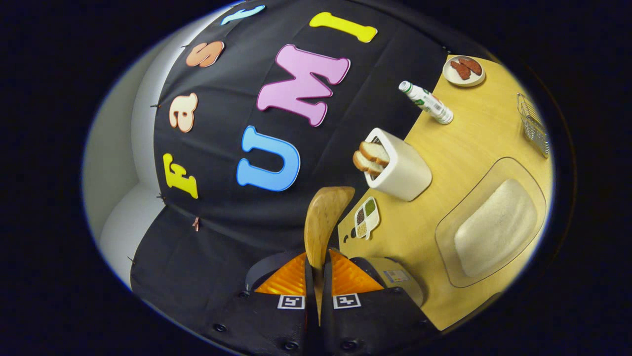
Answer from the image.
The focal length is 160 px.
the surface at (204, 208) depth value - 0.777 m.
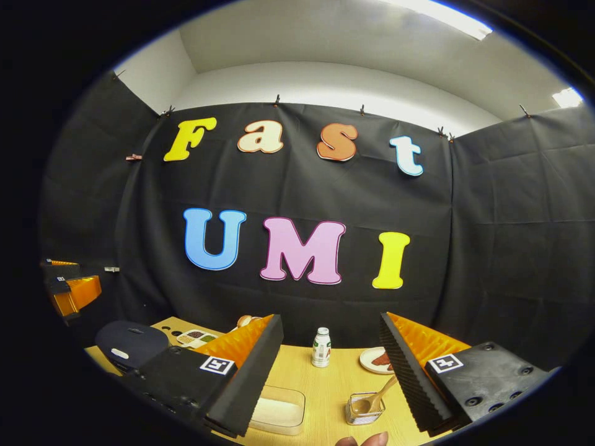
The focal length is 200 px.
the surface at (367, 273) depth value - 0.841 m.
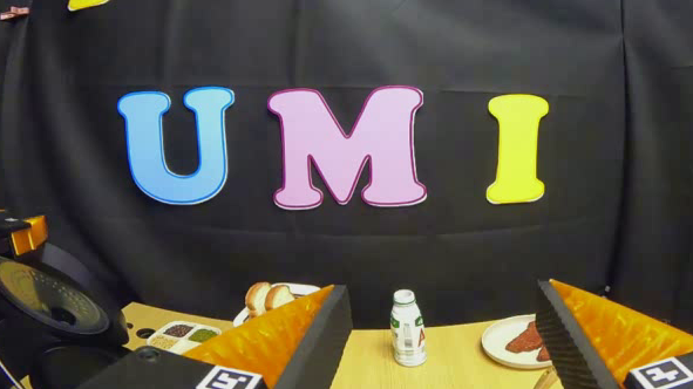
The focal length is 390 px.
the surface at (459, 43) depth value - 0.828 m.
